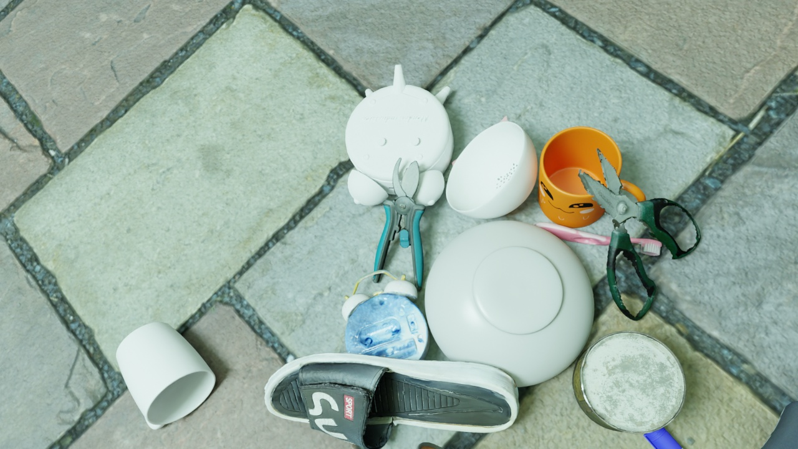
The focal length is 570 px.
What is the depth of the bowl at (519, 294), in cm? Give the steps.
Edge pixels: (424, 304), (593, 304)
Physical size parallel to the image plane ≈ 17.2 cm
Apparent size = 593 - 424 = 169 px
Depth = focal length * physical size / apparent size = 570 * 17.2 / 169 = 58.0 cm
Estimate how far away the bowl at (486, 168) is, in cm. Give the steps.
Edge pixels: (503, 117), (503, 216)
Physical size parallel to the image plane ≈ 10.9 cm
Apparent size = 216 - 117 = 99 px
Depth = focal length * physical size / apparent size = 570 * 10.9 / 99 = 62.8 cm
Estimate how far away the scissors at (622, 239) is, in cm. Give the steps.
Edge pixels: (578, 172), (687, 255)
Physical size parallel to the image plane ≈ 13.2 cm
Apparent size = sqrt((687 - 578)^2 + (255 - 172)^2) = 137 px
Depth = focal length * physical size / apparent size = 570 * 13.2 / 137 = 54.9 cm
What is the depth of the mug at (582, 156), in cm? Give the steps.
Edge pixels: (537, 194), (622, 157)
Physical size parallel to the image plane ≈ 9.7 cm
Apparent size = sqrt((622 - 537)^2 + (194 - 157)^2) = 93 px
Depth = focal length * physical size / apparent size = 570 * 9.7 / 93 = 59.5 cm
